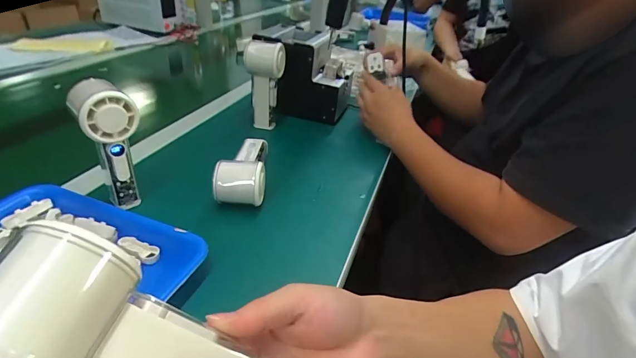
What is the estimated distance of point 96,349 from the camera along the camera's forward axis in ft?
0.528

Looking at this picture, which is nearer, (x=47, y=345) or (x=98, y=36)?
(x=47, y=345)

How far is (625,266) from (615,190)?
0.586 ft

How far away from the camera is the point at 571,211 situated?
417 millimetres

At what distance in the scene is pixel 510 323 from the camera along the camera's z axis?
1.063 feet

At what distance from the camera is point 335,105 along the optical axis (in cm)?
69.8

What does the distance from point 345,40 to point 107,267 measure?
4.498 feet

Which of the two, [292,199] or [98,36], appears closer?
[292,199]

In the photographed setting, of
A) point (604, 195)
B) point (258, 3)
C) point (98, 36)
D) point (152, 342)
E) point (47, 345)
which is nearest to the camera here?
point (47, 345)

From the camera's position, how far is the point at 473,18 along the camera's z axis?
1419 millimetres

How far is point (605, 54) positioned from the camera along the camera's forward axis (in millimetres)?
423

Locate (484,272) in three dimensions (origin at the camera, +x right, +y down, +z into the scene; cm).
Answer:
(27.9, 15.7, 60.3)

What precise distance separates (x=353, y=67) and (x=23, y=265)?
3.176 ft

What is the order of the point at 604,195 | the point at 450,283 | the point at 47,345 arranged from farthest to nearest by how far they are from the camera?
1. the point at 450,283
2. the point at 604,195
3. the point at 47,345

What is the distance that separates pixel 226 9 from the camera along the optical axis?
56.98 inches

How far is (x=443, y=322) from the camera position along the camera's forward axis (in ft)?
0.957

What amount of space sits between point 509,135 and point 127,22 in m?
1.229

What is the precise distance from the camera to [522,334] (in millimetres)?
323

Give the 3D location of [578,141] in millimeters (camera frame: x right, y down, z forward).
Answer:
(297, -43, 411)

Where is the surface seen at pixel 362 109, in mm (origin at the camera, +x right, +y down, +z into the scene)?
(81, -125, 651)

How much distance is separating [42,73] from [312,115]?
637 mm

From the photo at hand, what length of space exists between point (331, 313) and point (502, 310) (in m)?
0.194
